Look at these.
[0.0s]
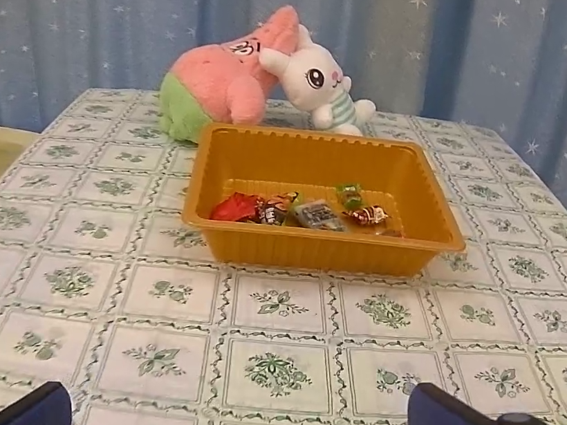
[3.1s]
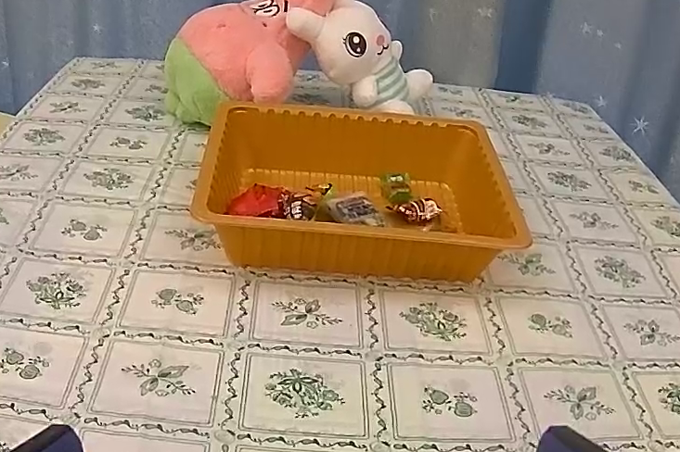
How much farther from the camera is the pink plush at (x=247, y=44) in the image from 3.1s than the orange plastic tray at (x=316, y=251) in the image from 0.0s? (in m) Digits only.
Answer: 0.238
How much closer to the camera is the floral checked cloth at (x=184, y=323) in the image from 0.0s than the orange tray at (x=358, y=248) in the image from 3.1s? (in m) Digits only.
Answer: 0.103
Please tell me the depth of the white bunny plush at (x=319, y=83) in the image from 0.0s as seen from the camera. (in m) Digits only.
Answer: 0.694
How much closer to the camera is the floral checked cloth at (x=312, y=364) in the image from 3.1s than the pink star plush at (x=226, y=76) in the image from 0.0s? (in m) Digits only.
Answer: 0.172
